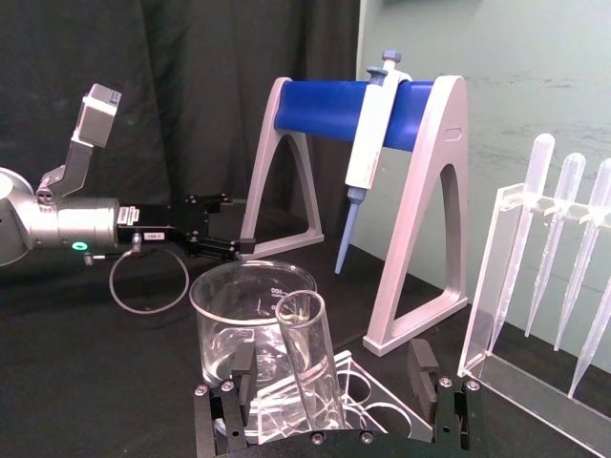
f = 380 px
In camera coordinates, the spot at pixel x=173, y=352 has a depth of 39 cm.
From the lens, the spot at pixel x=443, y=437 is about 12 cm away.
In the real scene, the spot at pixel x=489, y=69 and the spot at pixel x=464, y=320 are separated by 50 cm, point to point.
